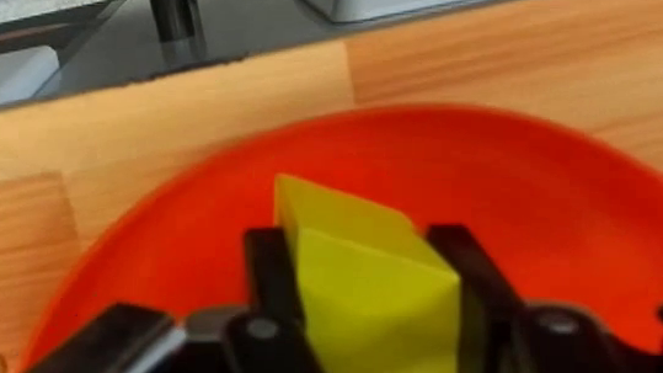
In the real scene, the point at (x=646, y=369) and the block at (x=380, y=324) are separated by 41 mm, point to point.
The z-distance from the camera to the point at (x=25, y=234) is 209 mm.
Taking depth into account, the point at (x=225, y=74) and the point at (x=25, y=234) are 62 mm apart.
